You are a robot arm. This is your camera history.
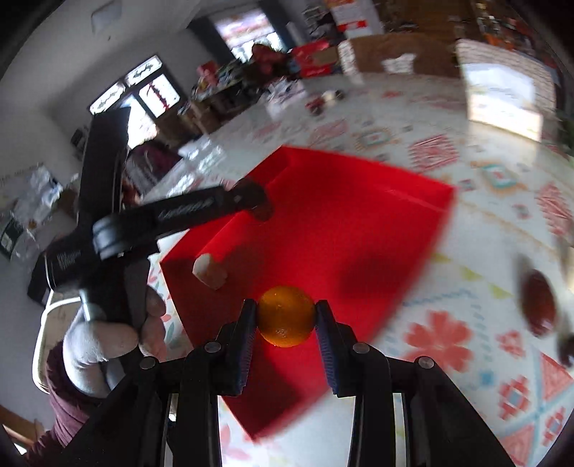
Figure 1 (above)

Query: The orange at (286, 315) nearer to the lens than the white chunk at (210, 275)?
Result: yep
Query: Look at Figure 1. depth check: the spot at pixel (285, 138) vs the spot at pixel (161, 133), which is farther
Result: the spot at pixel (161, 133)
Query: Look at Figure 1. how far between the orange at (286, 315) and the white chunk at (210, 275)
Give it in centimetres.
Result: 12.6 cm
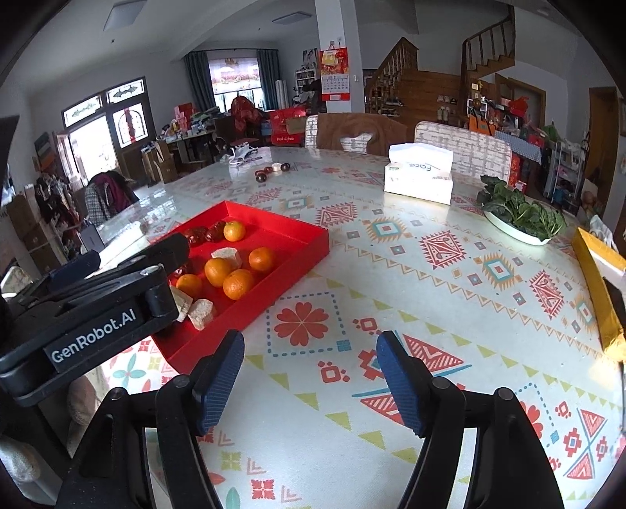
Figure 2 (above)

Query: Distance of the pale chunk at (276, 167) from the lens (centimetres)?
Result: 63.1 cm
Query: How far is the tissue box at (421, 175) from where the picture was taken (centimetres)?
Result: 39.8 cm
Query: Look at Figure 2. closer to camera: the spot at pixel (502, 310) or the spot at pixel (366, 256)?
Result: the spot at pixel (502, 310)
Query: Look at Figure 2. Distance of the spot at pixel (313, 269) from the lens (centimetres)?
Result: 29.9 cm
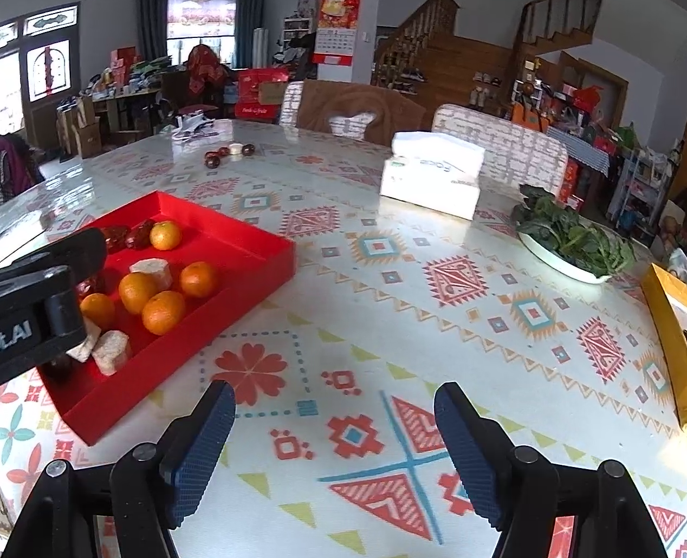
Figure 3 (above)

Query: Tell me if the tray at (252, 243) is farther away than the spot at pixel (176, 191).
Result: nope
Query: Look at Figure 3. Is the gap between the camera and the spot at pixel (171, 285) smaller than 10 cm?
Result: nope
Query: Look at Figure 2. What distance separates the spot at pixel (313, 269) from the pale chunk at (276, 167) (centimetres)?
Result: 45.1 cm
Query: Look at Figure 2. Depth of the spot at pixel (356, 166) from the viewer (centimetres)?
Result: 61.8 cm
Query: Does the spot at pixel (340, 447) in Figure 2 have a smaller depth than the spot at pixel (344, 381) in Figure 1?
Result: nope
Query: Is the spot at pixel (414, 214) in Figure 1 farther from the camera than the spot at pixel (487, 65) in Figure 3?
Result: nope
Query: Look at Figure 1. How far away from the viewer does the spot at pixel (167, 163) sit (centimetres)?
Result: 106.8 cm
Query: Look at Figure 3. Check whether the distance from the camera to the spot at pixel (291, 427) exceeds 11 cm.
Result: yep
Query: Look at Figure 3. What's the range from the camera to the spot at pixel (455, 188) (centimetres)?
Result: 43.5 cm
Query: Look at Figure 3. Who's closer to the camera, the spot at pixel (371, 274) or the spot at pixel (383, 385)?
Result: the spot at pixel (383, 385)
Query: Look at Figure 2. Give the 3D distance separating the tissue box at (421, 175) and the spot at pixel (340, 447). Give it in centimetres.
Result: 44.5 cm
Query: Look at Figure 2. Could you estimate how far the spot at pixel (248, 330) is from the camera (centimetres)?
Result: 23.5 cm
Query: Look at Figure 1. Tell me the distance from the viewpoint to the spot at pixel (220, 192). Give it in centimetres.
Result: 11.7 cm
